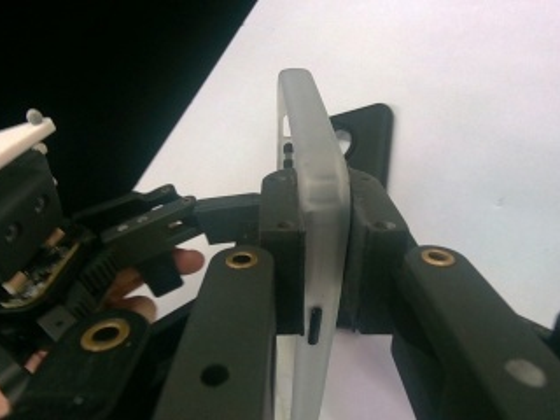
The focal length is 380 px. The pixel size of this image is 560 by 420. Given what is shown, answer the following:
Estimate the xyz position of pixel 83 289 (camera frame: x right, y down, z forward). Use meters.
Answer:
(-0.086, 0.035, 0.168)

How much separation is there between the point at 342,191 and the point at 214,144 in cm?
34.8

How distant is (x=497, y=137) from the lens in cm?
22.4

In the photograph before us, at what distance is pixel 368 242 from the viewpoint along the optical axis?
3.03 inches

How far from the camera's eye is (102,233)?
18.8 centimetres

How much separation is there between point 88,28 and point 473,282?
2.696ft

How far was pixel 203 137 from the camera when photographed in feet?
1.44

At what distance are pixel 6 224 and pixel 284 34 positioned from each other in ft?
1.18

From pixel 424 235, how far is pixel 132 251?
0.16 m

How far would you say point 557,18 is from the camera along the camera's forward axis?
231 mm

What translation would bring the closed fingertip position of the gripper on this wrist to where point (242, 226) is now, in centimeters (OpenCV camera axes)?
(-3.0, 0.2, 7.7)

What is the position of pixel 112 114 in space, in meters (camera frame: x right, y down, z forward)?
(-0.337, -0.193, 0.776)

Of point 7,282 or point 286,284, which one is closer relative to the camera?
point 286,284

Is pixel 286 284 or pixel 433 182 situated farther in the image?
pixel 433 182

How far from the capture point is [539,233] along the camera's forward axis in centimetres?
18.9

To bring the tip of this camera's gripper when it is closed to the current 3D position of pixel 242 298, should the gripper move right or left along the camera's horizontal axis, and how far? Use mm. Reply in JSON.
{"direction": "left", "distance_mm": 18}

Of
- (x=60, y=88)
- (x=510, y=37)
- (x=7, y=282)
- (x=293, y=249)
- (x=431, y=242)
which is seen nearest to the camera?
(x=293, y=249)

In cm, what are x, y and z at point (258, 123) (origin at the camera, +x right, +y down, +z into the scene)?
(-2.1, -8.7, 38.3)

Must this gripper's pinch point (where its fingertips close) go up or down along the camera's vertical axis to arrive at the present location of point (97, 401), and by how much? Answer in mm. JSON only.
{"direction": "down", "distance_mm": 19}

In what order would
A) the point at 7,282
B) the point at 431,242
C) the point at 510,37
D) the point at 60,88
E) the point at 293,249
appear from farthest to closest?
1. the point at 60,88
2. the point at 510,37
3. the point at 431,242
4. the point at 7,282
5. the point at 293,249

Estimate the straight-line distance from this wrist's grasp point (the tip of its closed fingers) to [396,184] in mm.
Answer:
158

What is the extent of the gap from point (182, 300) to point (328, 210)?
28.6cm

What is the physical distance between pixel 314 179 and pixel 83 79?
0.79m

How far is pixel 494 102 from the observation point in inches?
9.24

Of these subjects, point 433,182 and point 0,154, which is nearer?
point 0,154

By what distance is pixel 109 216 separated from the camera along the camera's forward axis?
19.4cm

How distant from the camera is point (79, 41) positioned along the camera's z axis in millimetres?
705
